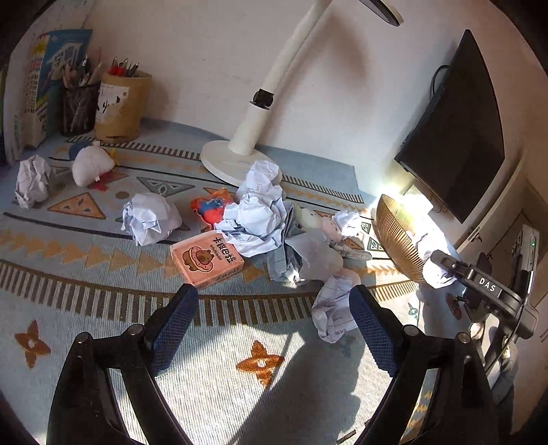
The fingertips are 0.071 m off the table.
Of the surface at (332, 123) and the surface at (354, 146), the surface at (332, 123) is higher.
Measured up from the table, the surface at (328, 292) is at 0.027 m.
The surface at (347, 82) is 0.255 m above the table.
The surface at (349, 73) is 0.278 m above the table.
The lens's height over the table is 0.172 m.
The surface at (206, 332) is 0.000 m above the table.
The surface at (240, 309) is 0.000 m above the table.
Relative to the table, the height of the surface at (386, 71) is 0.352 m.
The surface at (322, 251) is 0.058 m above the table.
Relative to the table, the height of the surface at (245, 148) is 0.030 m.
